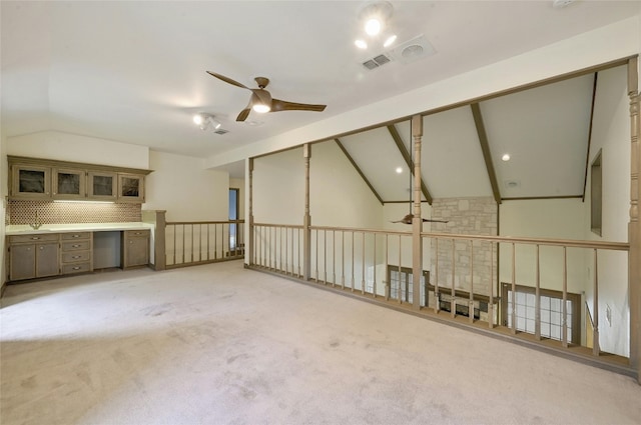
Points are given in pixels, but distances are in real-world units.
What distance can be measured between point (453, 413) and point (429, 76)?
296cm

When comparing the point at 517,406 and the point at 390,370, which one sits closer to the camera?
the point at 517,406

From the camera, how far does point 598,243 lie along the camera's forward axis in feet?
7.27

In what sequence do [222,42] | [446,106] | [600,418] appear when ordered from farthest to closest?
[446,106] → [222,42] → [600,418]

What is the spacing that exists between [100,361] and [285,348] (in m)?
1.46

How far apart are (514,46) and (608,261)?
3.00 meters

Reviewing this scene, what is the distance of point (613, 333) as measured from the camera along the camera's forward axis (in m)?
3.16

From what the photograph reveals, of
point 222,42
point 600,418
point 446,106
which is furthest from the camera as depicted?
point 446,106

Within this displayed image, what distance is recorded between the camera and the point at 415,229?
132 inches

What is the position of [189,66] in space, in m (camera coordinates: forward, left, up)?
(2.72, 1.26, 1.41)

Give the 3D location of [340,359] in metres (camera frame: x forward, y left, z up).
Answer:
(2.26, -0.16, -1.18)

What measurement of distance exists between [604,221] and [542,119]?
65.1 inches

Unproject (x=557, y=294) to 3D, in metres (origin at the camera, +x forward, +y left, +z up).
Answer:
(5.95, -5.00, -1.73)

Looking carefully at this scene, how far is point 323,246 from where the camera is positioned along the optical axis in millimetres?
6996

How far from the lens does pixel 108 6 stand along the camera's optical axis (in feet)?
6.27

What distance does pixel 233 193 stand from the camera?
8695 mm

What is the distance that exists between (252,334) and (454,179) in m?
5.43

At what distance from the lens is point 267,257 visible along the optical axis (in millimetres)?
6391

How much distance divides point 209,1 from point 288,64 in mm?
928

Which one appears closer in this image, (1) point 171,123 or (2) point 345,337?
(2) point 345,337

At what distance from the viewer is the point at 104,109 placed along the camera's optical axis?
12.6 feet

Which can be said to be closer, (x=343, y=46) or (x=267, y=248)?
(x=343, y=46)

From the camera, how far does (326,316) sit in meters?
3.19
